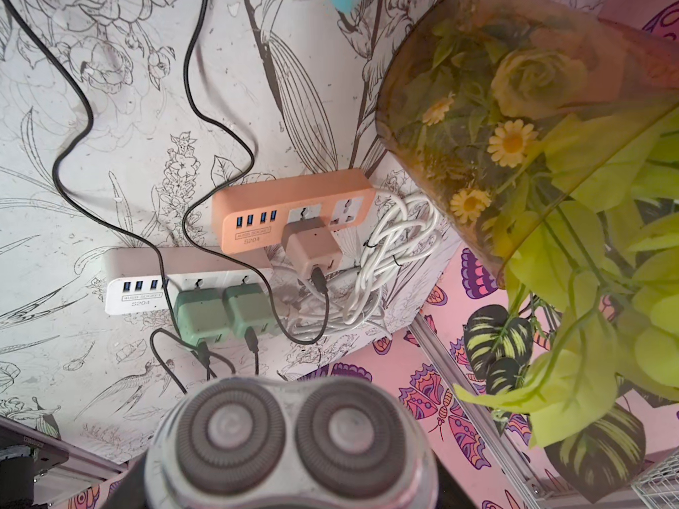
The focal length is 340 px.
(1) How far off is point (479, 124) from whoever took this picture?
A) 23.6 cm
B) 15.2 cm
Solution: A) 23.6 cm
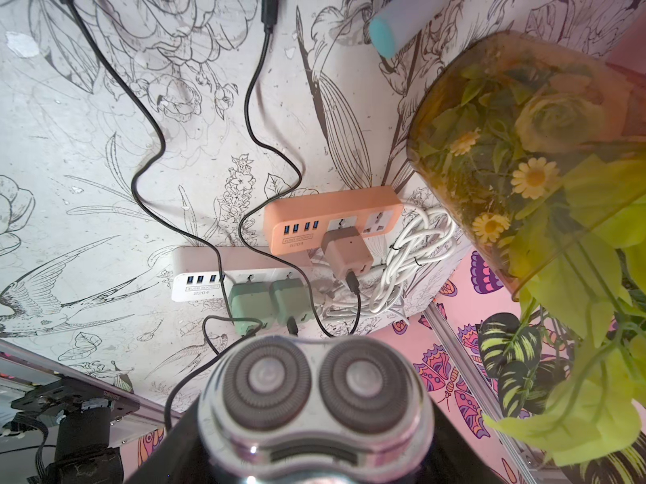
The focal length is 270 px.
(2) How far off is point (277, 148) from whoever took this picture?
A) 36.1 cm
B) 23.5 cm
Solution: B) 23.5 cm
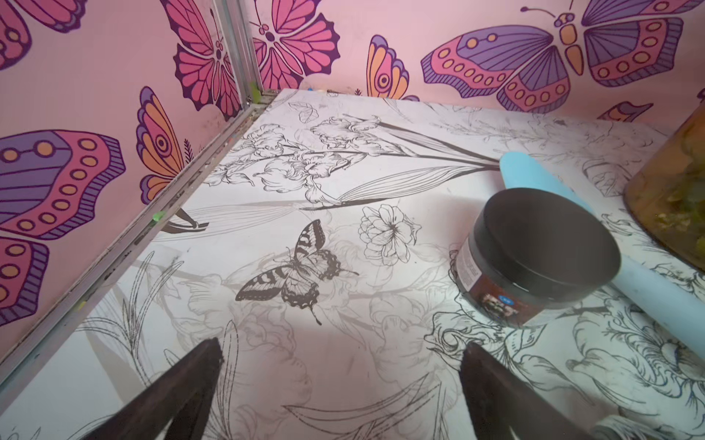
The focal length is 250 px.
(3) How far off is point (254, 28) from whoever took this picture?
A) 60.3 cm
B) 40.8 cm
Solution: B) 40.8 cm
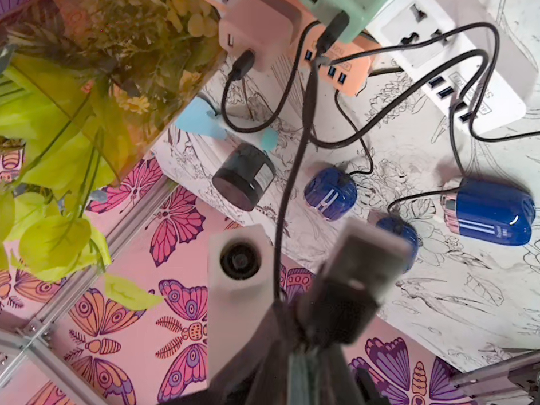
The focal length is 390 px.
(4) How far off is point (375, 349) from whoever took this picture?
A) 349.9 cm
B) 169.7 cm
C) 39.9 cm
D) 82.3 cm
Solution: D) 82.3 cm
